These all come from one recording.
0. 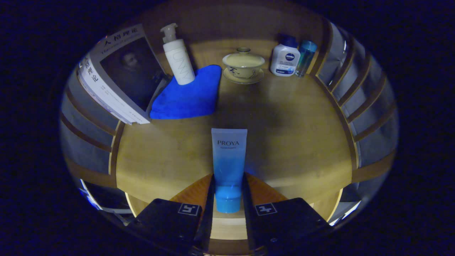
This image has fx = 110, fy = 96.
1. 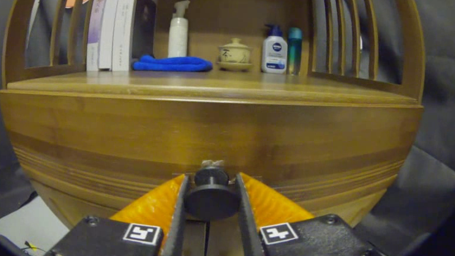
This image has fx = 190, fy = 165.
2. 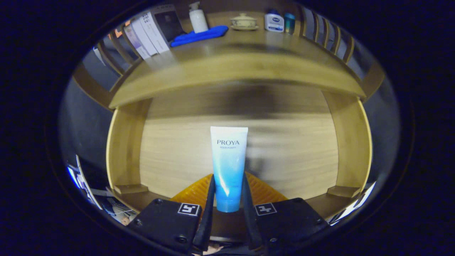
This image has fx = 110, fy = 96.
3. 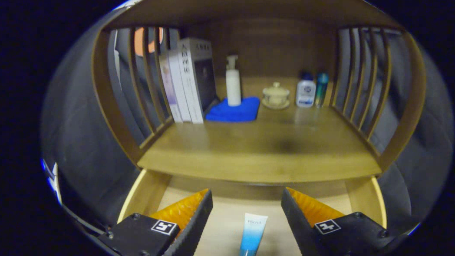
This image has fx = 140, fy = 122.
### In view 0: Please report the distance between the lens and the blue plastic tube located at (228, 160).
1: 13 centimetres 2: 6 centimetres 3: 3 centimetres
1: 13 centimetres

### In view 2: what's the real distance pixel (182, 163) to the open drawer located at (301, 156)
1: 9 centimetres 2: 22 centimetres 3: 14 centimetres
2: 22 centimetres

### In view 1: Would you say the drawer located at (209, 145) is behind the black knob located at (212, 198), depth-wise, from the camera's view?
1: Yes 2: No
1: Yes

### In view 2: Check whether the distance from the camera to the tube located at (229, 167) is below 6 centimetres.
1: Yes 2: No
2: No

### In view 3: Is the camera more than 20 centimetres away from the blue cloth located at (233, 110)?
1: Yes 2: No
1: Yes

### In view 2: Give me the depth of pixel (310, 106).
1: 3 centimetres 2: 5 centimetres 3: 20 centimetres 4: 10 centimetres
3: 20 centimetres

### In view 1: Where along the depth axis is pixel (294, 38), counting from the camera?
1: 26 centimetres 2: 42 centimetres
2: 42 centimetres

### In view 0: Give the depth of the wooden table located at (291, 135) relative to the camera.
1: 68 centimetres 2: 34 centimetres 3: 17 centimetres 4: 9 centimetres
3: 17 centimetres

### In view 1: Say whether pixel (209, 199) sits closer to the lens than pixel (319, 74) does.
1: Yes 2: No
1: Yes

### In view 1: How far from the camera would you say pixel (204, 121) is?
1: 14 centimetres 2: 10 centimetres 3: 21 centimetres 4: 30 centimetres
1: 14 centimetres

